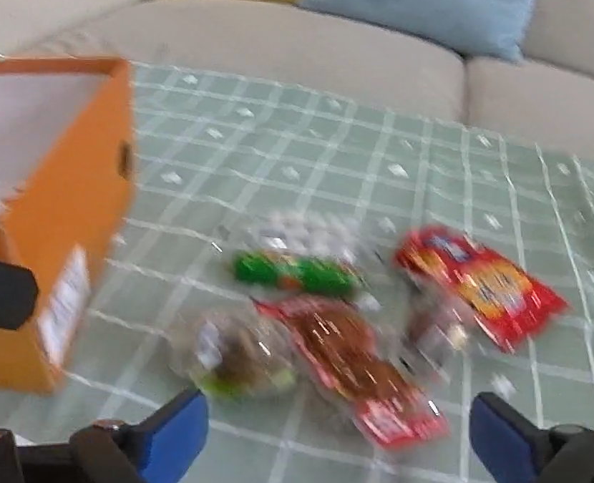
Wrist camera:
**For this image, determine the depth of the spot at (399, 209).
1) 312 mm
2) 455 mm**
2) 455 mm

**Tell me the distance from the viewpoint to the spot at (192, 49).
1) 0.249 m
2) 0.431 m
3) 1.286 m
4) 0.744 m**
4) 0.744 m

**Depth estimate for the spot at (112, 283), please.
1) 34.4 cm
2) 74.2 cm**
1) 34.4 cm

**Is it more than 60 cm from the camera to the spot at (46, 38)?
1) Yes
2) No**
1) Yes

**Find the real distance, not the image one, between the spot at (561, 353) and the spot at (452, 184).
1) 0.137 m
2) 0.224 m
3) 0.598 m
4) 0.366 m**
2) 0.224 m

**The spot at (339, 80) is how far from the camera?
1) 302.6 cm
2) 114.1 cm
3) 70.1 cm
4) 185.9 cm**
3) 70.1 cm

